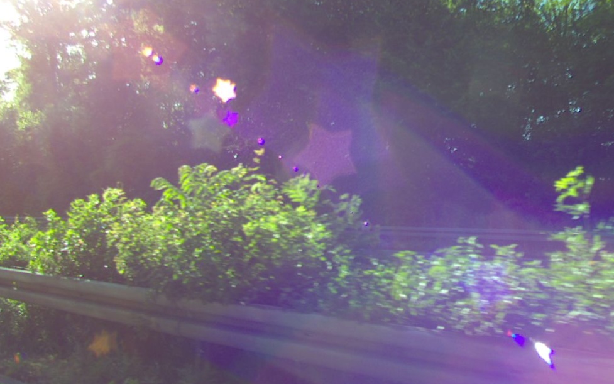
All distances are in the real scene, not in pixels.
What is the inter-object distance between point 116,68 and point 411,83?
2434cm

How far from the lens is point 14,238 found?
29.3 feet

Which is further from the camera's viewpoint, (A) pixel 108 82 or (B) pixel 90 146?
(B) pixel 90 146

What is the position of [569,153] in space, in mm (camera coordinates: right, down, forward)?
(8397, -1209, 19780)

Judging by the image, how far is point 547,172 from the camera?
68.7 feet

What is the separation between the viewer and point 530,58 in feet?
131

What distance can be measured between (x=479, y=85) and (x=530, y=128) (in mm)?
3817

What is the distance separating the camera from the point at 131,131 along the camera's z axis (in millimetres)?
38096

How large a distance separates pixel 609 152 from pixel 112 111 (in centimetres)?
2966

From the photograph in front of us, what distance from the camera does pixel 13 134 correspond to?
4590 cm

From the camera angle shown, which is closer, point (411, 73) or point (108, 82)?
point (411, 73)

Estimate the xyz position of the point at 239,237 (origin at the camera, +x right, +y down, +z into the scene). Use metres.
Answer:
(-0.52, 0.35, 4.95)

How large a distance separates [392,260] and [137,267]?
888cm

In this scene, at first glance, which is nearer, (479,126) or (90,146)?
(479,126)

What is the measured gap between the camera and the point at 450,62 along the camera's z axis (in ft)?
74.7

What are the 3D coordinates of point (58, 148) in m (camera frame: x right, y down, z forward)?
(-15.72, -2.70, 40.26)

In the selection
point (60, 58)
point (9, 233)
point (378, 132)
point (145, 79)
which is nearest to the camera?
point (9, 233)

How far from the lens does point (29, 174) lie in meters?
41.3

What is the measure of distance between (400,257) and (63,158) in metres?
40.2

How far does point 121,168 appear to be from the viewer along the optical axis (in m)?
35.2

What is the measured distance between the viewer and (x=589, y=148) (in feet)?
62.2

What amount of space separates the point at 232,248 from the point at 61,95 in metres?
54.4

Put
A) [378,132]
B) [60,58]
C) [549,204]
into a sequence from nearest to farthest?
[549,204], [378,132], [60,58]
